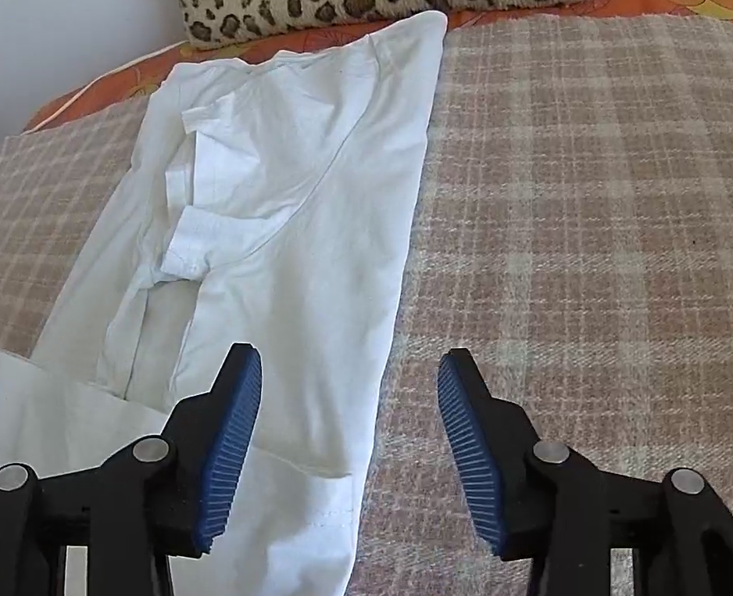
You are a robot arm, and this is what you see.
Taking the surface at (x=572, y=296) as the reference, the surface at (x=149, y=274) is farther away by 0.051 m.
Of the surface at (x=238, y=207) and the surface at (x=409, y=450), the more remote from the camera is the surface at (x=238, y=207).
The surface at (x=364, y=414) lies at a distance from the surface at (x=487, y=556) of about 0.070 m.
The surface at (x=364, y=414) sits 0.179 m from the camera.
